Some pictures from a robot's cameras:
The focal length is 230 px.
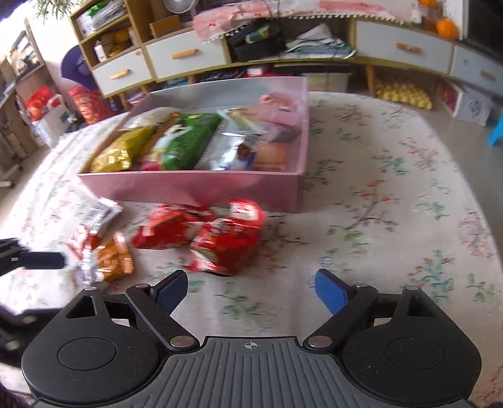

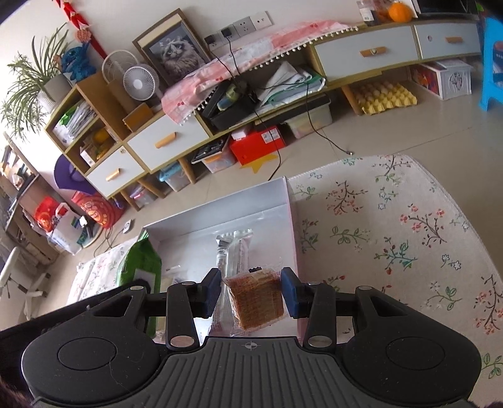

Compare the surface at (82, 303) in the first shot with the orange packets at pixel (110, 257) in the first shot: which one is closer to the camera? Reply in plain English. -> The surface at (82, 303) in the first shot is nearer the lens.
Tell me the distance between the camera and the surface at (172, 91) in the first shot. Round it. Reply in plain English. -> Around 32cm.
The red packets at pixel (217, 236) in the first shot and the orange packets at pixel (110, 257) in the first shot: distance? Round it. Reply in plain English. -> I'd say 12cm.
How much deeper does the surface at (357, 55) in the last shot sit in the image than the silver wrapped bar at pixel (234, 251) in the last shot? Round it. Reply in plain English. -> Roughly 43cm.
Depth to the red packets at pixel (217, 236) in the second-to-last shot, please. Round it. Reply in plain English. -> The depth is 14cm.
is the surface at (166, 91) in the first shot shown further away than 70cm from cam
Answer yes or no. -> No.
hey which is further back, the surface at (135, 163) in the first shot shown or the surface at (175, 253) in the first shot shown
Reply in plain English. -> I think the surface at (135, 163) in the first shot shown.
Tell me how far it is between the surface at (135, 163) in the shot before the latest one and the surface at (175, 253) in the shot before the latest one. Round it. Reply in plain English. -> It's about 11cm.
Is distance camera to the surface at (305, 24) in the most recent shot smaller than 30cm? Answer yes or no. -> No.
